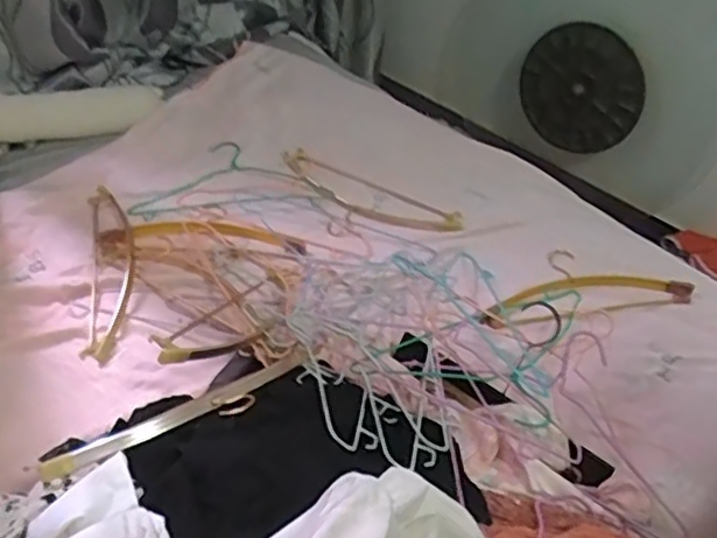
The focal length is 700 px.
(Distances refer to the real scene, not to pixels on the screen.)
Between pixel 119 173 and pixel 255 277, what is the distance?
0.373m

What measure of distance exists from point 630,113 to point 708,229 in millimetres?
324

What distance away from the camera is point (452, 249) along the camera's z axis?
1.205 metres

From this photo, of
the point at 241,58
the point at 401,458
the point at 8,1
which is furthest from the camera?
the point at 241,58

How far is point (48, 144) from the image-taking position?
4.365ft

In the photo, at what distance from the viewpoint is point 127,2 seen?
4.703 feet

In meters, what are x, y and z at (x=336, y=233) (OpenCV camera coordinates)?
(-0.039, -0.061, 1.226)

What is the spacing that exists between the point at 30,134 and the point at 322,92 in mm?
558

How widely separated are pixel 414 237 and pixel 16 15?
0.843m

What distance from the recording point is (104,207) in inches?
49.01

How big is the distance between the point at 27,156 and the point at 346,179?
23.84 inches

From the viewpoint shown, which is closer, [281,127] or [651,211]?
[281,127]

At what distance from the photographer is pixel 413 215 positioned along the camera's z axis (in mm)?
1266

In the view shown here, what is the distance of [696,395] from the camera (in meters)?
1.045

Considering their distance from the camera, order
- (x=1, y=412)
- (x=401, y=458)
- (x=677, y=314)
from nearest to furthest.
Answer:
(x=401, y=458) → (x=1, y=412) → (x=677, y=314)

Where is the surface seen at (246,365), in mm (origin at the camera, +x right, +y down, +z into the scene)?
(-161, 139, 999)

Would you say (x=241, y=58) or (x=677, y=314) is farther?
(x=241, y=58)

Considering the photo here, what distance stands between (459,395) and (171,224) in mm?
584

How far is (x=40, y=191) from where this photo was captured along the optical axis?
4.113 feet

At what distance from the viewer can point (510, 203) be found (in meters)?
1.300

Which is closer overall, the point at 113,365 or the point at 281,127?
the point at 113,365

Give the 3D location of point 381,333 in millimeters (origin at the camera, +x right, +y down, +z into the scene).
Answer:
(36, 100, 1086)

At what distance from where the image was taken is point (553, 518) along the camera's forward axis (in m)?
0.867
